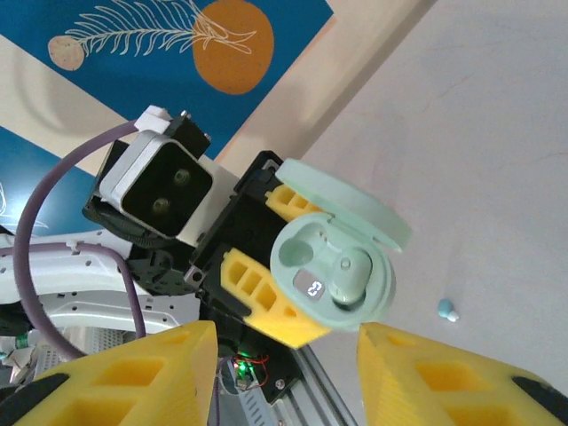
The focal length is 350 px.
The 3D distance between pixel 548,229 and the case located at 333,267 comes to 0.370m.
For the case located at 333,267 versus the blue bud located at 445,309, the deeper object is the blue bud.
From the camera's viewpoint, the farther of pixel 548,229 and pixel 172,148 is pixel 548,229.
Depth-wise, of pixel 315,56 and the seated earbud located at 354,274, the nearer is the seated earbud located at 354,274.
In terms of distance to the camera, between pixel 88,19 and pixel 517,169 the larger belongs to pixel 88,19.
